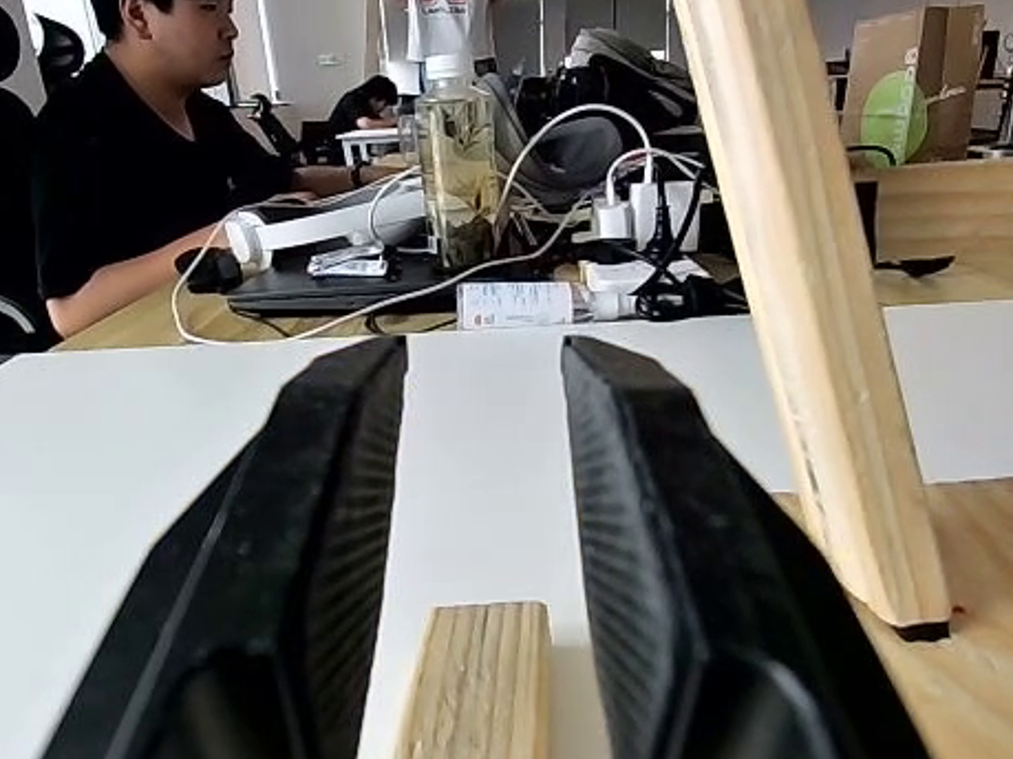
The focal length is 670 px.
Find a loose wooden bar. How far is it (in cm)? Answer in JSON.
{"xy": [468, 727], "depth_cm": 16.9}
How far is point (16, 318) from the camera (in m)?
1.018
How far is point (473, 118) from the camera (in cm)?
56.3
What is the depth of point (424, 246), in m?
0.671
